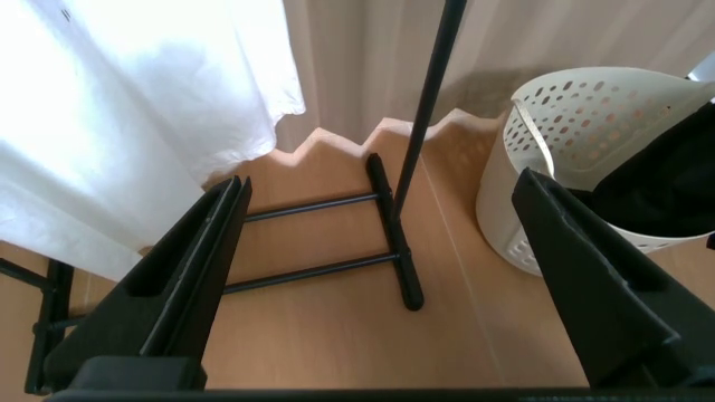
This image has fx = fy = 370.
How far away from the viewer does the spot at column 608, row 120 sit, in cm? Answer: Looks like 82 centimeters.
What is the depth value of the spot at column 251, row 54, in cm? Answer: The spot at column 251, row 54 sits about 51 centimeters away.
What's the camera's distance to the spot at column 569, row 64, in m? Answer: About 0.92 meters from the camera.
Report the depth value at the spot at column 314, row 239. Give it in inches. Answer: It's 34 inches away.
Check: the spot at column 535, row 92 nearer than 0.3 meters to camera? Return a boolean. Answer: false
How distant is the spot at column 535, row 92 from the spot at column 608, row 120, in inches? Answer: roughly 9 inches
